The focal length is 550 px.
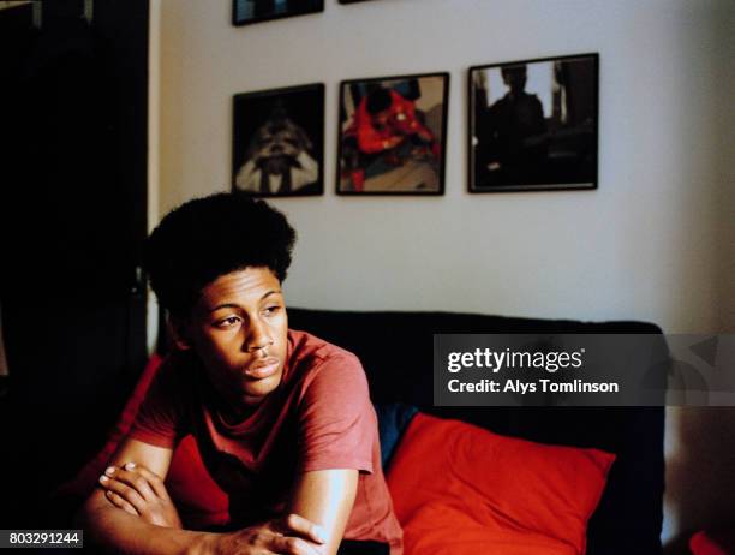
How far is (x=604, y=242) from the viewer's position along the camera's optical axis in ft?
5.74

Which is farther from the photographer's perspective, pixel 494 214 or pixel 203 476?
pixel 494 214

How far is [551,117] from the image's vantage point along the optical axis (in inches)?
70.7

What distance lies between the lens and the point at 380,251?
207cm

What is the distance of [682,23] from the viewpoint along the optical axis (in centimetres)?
166

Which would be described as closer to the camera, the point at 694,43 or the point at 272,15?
the point at 694,43

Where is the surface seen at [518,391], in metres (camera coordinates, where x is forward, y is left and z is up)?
(1.59, -0.44, -0.33)

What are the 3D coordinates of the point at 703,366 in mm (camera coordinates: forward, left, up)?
(1668, -1017, -271)

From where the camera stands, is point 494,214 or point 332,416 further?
point 494,214

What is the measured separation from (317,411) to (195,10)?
83.0 inches

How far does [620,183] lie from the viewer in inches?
68.1

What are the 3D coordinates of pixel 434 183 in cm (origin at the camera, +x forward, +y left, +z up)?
(197, -24, 34)

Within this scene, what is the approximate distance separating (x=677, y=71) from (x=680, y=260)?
569mm

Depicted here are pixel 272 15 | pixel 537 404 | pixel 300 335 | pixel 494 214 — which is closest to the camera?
pixel 300 335

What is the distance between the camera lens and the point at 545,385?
1.57 meters

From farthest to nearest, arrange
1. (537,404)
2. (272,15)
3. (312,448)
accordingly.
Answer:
1. (272,15)
2. (537,404)
3. (312,448)

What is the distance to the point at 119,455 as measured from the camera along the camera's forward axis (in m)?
1.15

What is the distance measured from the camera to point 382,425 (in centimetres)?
165

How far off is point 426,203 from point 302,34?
87 centimetres

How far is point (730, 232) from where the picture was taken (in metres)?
1.61

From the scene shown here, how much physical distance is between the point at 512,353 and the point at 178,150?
1.71 metres

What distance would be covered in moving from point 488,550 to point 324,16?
1926 millimetres

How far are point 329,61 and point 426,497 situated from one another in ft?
5.29
